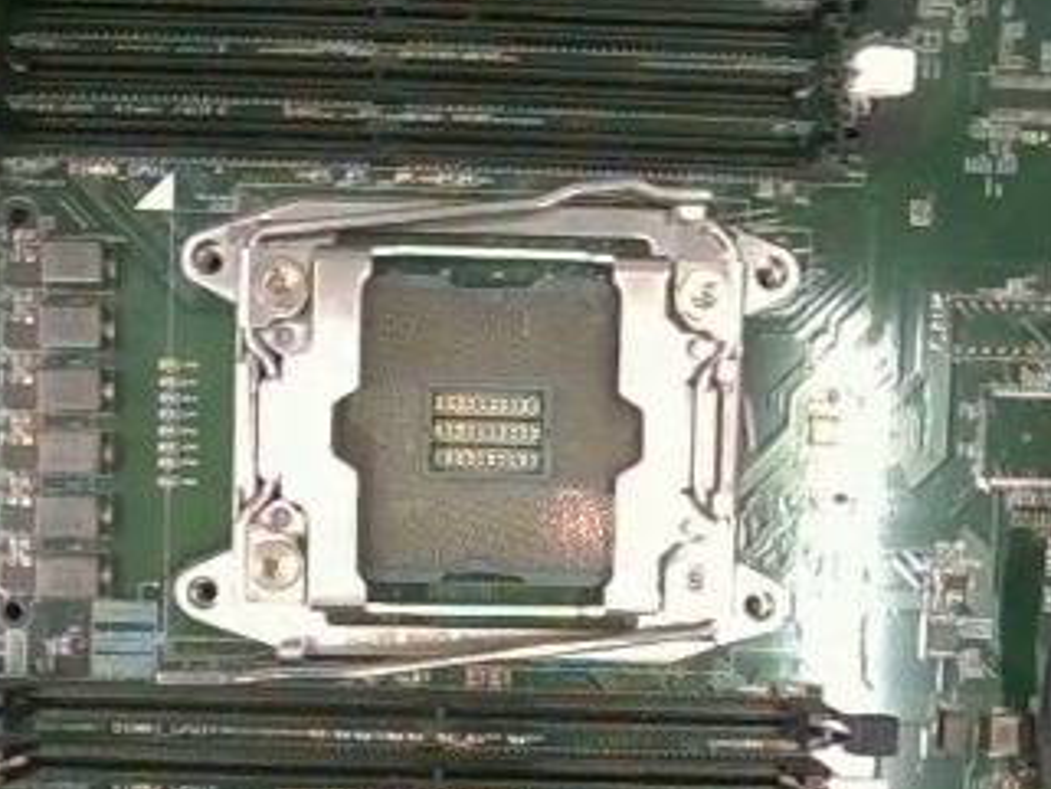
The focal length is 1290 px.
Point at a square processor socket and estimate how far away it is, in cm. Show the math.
Pixel: (489, 417)
Endpoints: (237, 418), (738, 428)
Apparent span = √((738 - 237)² + (428 - 418)²) = 501 px
Physical span ≈ 8.3 cm
Depth = focal length · physical span / apparent span = 1290 · 8.3 / 501 = 21.4 cm
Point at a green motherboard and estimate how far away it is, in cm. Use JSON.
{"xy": [1042, 322], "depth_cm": 22.0}
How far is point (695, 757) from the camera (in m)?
0.22
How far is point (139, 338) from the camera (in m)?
0.22
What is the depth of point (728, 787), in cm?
21.9
